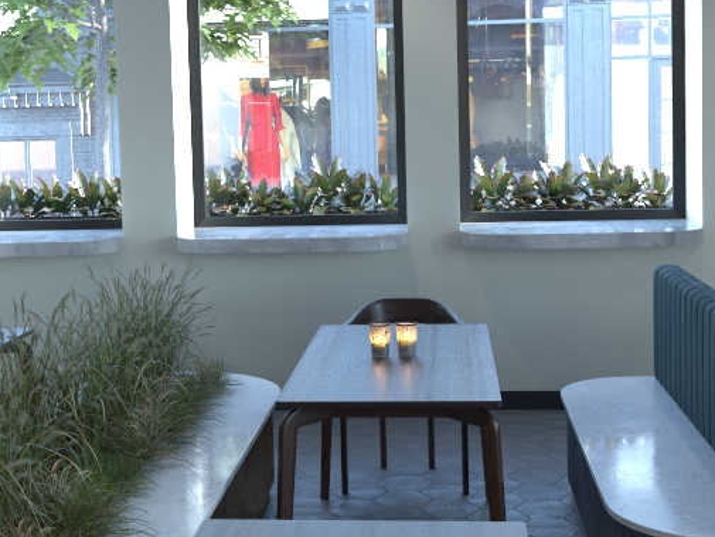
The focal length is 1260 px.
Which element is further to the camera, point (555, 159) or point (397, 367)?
point (555, 159)

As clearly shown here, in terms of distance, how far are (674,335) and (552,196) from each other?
7.83 feet

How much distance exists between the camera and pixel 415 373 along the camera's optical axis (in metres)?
4.32

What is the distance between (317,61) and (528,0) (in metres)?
1.28

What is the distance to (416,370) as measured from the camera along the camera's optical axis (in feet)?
14.3

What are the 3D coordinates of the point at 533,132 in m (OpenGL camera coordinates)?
(1.02, 0.80, -7.35)

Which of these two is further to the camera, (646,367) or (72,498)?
(646,367)

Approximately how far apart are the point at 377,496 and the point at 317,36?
304cm

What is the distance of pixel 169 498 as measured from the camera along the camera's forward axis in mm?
3905

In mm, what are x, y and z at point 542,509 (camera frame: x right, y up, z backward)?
(763, -990, -5268)

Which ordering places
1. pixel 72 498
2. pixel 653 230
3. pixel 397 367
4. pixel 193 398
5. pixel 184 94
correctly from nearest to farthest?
1. pixel 72 498
2. pixel 397 367
3. pixel 193 398
4. pixel 653 230
5. pixel 184 94

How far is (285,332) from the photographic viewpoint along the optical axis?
7092 mm

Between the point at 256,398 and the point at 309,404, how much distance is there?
1.37 metres

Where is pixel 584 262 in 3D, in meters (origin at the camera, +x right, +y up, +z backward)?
(1.24, 0.03, -6.93)

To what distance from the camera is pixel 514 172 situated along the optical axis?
24.2ft

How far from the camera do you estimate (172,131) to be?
7.00 m

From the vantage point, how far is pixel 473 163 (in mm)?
7400

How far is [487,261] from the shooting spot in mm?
6963

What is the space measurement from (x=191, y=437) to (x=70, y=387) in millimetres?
625

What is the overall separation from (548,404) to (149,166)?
102 inches

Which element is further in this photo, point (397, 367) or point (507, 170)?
point (507, 170)

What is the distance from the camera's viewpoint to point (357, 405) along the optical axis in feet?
12.8

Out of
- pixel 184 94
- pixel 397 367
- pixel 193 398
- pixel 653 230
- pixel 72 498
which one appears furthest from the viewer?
pixel 184 94
